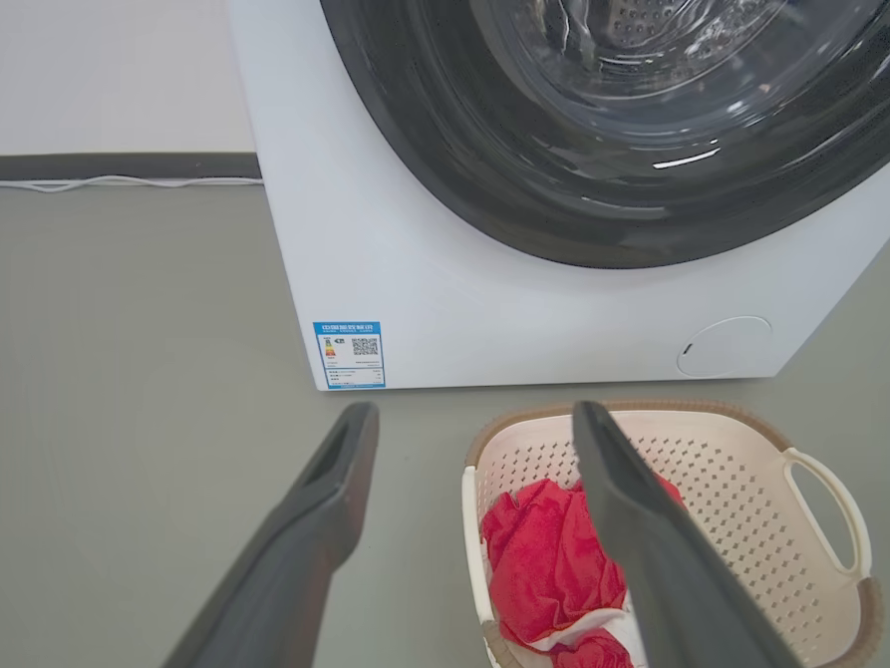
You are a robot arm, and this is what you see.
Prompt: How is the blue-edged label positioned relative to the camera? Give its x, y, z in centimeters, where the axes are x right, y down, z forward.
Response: (-13.6, -0.8, 49.8)

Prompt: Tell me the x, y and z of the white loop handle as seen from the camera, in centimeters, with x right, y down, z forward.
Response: (27.9, 15.1, 34.2)

